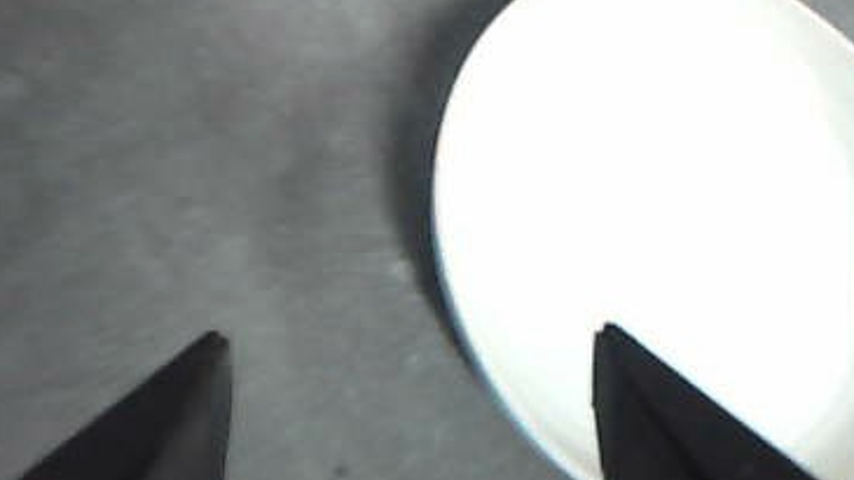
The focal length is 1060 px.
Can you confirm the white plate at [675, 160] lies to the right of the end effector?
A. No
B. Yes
B.
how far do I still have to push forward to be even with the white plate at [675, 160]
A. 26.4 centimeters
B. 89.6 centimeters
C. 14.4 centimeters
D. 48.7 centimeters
A.
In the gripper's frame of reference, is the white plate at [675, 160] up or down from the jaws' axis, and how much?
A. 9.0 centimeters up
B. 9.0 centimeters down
B.
